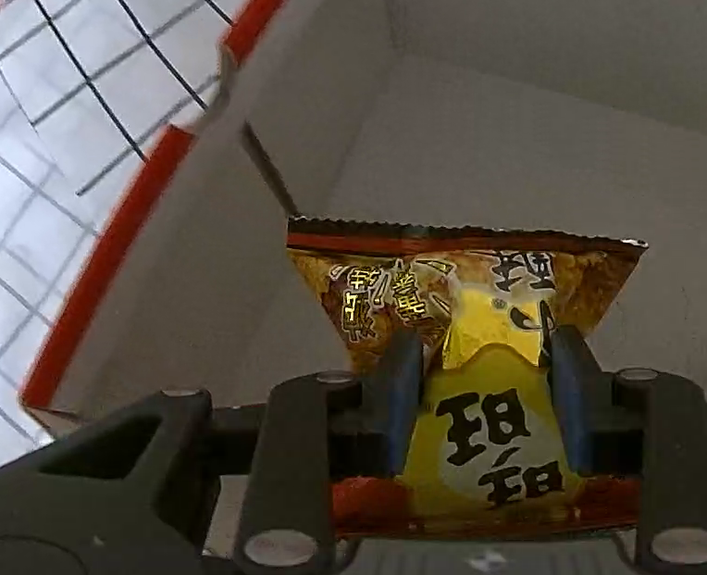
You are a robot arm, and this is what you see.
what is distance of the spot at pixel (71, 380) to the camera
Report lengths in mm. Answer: 173 millimeters
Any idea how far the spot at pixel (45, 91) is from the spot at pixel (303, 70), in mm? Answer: 173 millimeters
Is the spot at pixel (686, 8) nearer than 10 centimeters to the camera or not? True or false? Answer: false
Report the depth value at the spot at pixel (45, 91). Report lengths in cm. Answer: 32.3 centimeters
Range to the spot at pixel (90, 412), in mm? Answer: 183 millimeters
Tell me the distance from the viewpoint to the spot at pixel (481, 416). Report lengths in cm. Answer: 13.1 centimeters
